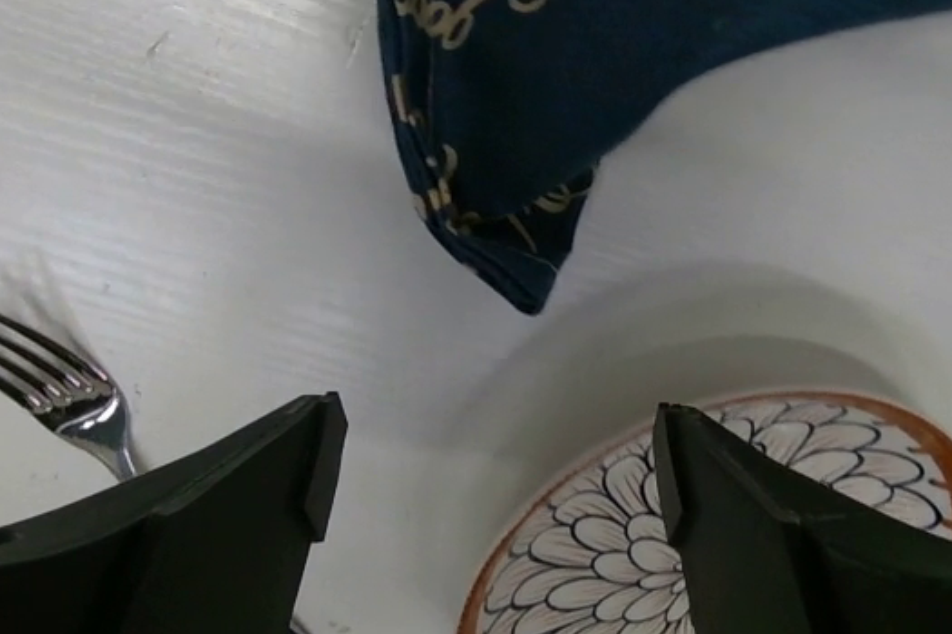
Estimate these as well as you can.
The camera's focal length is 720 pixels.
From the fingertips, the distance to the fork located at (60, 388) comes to 148 mm.
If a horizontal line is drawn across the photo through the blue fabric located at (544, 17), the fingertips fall below it.
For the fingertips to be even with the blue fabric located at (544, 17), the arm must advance 80 mm.
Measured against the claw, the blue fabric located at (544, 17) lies right.
